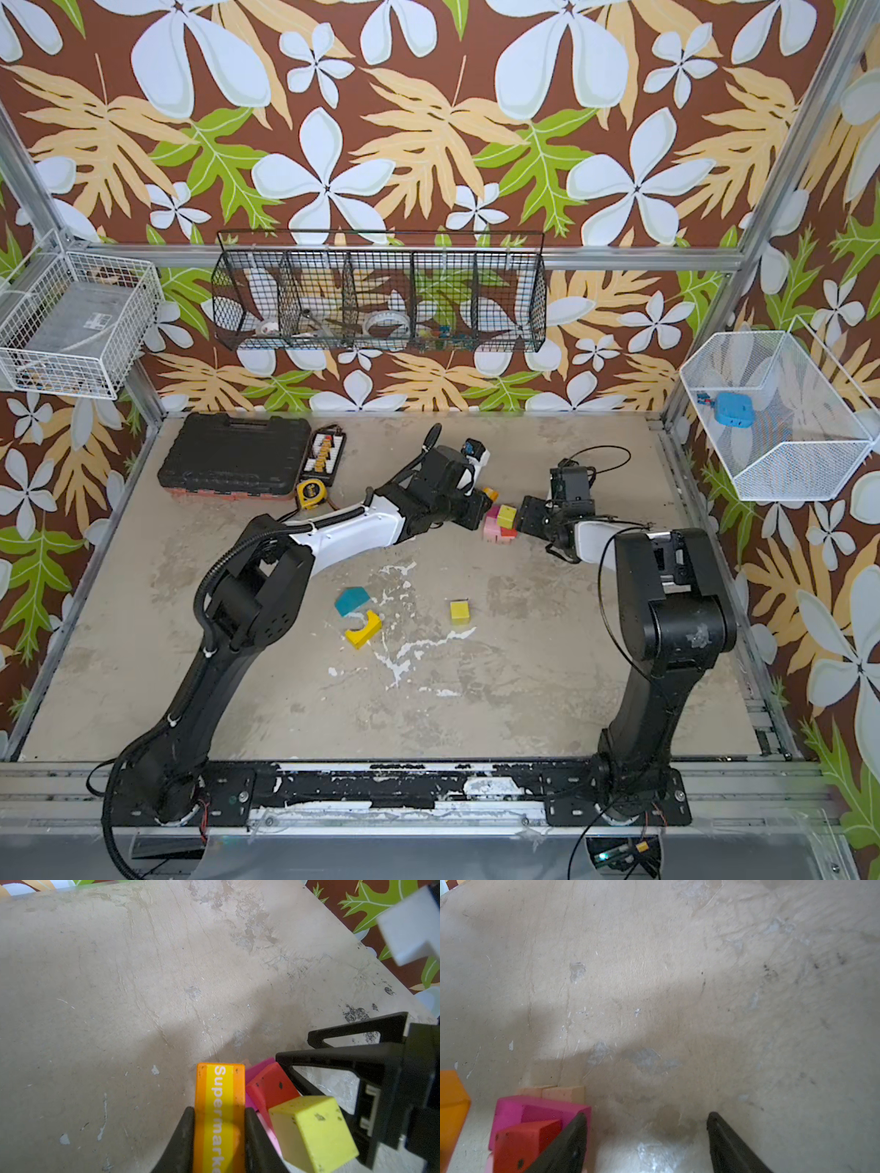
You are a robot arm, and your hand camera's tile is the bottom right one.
For a straight-on approach to the magenta block @ 537,1108, shift the end effector 6.2 centimeters left and 0.0 centimeters up.
The magenta block @ 537,1108 sits 10.2 centimeters from the camera.
